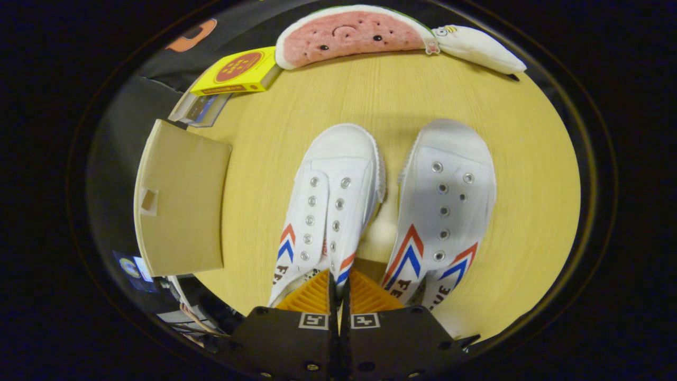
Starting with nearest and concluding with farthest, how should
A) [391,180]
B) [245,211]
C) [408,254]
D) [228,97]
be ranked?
[408,254]
[391,180]
[245,211]
[228,97]

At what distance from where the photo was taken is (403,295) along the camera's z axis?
10.8 centimetres

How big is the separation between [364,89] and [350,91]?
22mm

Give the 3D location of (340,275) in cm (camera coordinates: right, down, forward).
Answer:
(-0.2, 7.2, 11.7)

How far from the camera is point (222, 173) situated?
24.9 centimetres

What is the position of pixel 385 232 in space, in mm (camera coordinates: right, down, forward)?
(43, 45, 167)

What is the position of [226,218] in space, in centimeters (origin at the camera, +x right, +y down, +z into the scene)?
(-20.2, 4.8, 23.9)

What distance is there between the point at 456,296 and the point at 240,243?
1.029ft

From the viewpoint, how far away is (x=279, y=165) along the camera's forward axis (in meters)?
0.216

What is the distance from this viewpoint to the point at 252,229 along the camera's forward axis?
21.8 centimetres

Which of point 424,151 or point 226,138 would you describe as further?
point 226,138

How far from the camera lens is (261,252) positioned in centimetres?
20.9

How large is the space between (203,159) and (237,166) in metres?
0.069

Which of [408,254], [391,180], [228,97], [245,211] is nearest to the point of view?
[408,254]

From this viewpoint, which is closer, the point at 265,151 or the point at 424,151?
the point at 424,151

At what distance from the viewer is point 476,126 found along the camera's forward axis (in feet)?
0.493

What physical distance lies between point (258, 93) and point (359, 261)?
15.90 inches

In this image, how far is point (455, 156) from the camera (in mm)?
112

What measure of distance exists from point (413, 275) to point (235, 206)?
265 mm

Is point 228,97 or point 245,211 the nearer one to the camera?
point 245,211

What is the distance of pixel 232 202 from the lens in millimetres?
237

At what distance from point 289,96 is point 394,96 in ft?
0.588

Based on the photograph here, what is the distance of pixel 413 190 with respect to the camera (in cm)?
12.3
